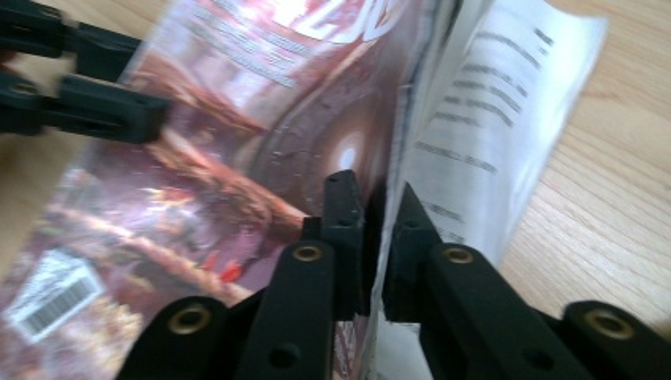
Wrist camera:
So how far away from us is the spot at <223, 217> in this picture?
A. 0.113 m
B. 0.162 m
B. 0.162 m

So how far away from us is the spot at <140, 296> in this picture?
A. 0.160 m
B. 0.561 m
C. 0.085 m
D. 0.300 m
A. 0.160 m

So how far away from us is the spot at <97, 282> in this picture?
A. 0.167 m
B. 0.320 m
A. 0.167 m

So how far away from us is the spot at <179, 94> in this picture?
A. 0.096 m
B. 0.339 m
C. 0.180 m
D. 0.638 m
C. 0.180 m

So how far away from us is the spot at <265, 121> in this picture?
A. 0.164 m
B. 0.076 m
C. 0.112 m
A. 0.164 m

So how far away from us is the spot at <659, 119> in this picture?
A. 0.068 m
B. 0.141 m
B. 0.141 m

